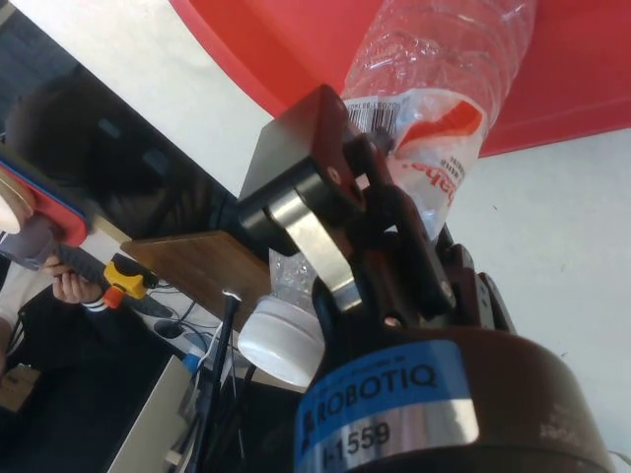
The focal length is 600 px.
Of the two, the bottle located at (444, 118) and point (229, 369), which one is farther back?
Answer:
Point (229, 369).
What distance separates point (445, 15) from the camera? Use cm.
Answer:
25.8 cm.
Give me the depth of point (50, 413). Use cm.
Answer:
195.4 cm.
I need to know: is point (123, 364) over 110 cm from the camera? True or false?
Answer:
True.
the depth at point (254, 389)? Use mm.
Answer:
1439 mm.
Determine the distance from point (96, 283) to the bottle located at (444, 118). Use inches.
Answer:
55.5 in.
